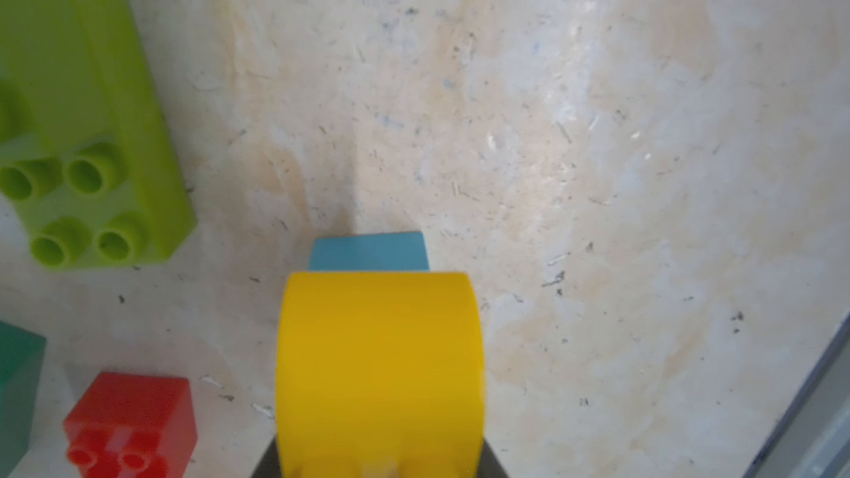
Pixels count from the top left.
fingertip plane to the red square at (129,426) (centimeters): 1.9
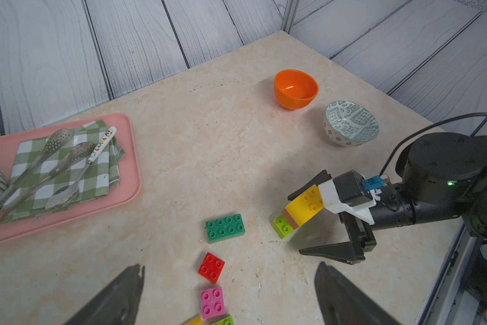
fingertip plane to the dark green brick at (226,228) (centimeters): 18.2
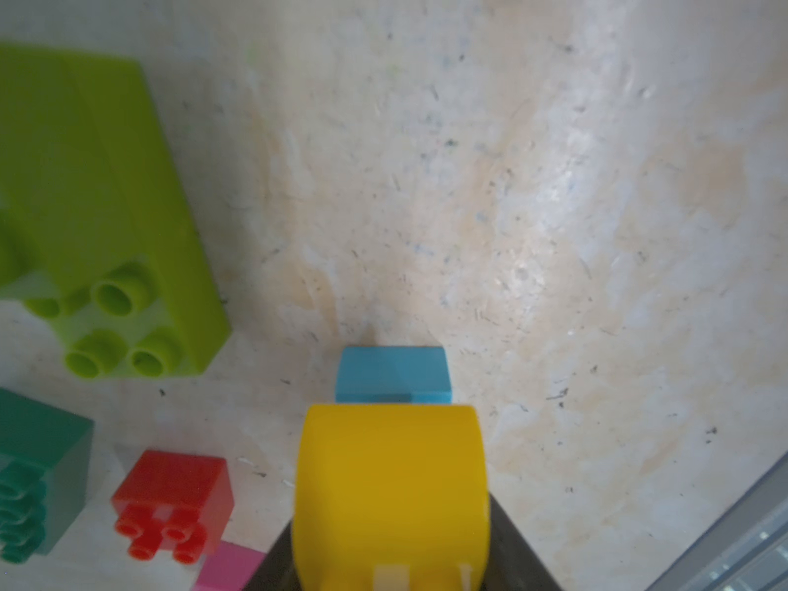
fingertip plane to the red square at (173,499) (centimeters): 1.3
